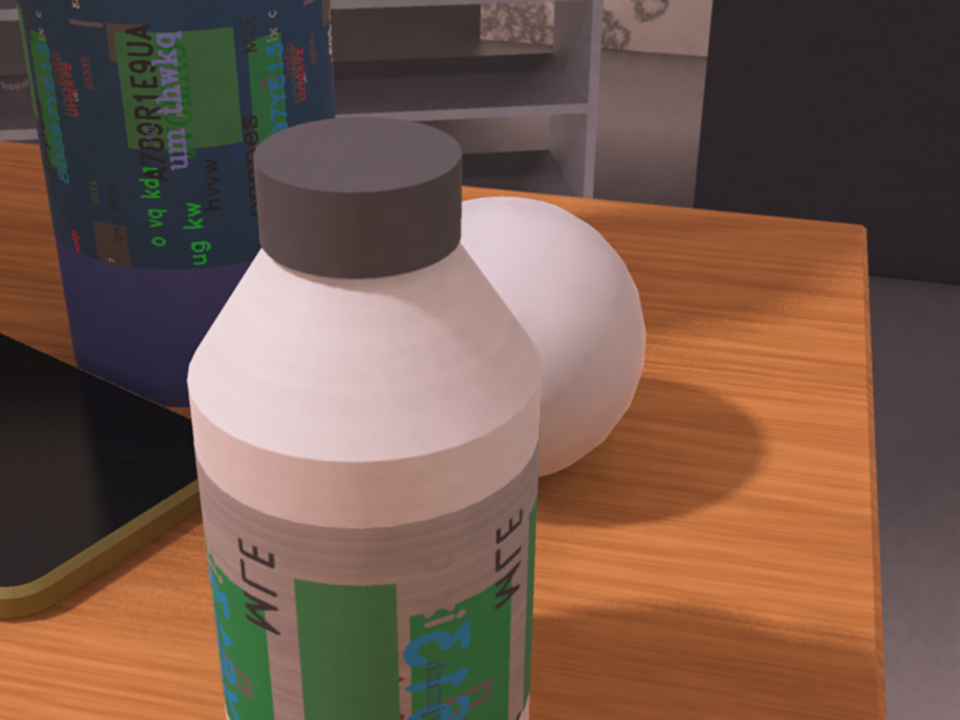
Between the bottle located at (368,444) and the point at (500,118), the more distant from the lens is the point at (500,118).
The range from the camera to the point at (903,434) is 4.9 ft.
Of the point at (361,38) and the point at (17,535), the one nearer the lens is the point at (17,535).
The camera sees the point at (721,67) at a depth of 5.8 ft.
